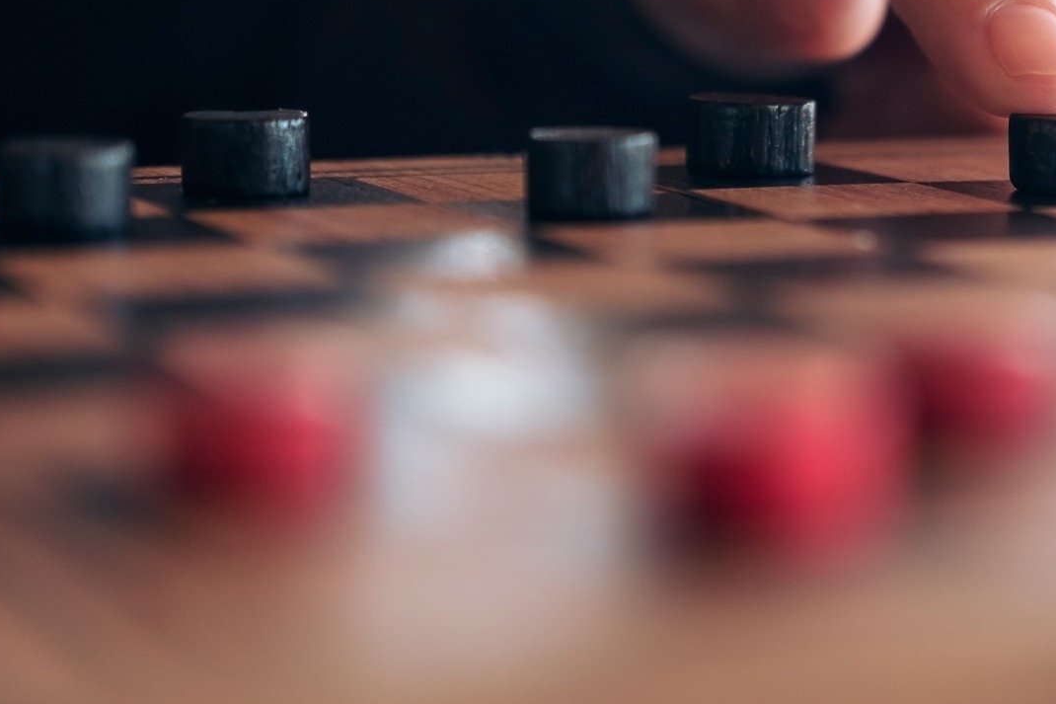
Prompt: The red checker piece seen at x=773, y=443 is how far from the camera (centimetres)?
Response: Around 20.9cm

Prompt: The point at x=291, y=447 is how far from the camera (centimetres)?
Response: Around 21.2cm

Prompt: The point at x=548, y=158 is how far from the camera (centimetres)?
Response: Around 29.6cm

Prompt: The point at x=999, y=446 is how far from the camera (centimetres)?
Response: Around 22.5cm

